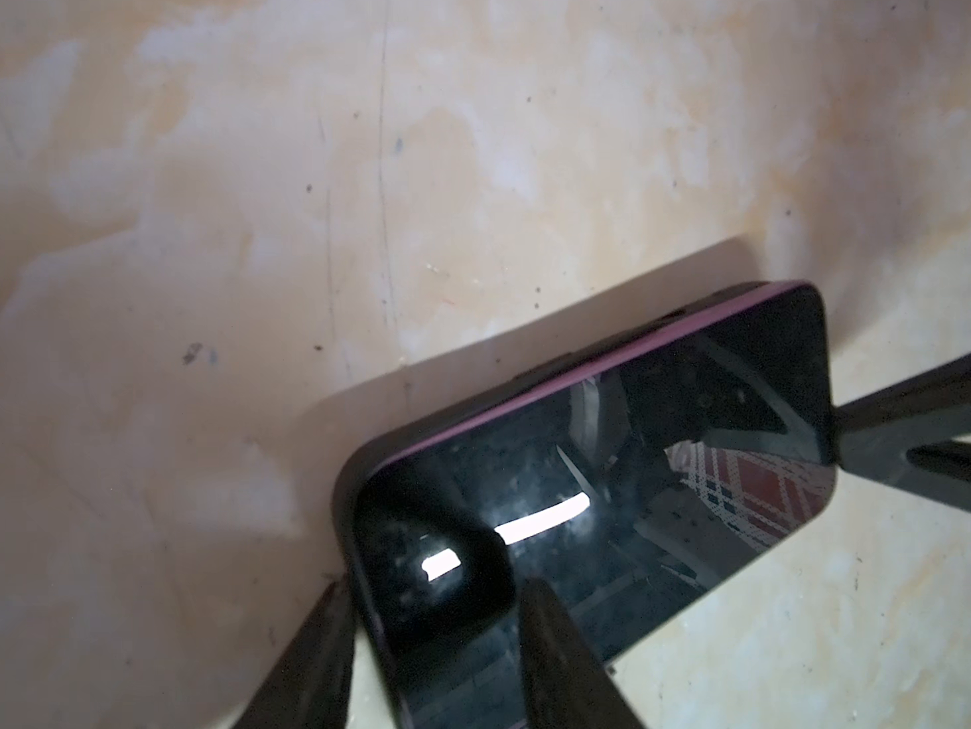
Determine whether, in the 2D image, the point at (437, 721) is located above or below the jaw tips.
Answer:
Below.
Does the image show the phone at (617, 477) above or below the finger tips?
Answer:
Above.
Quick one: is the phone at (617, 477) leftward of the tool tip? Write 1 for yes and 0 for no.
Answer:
0
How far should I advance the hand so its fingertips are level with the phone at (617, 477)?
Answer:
0.8 inches.
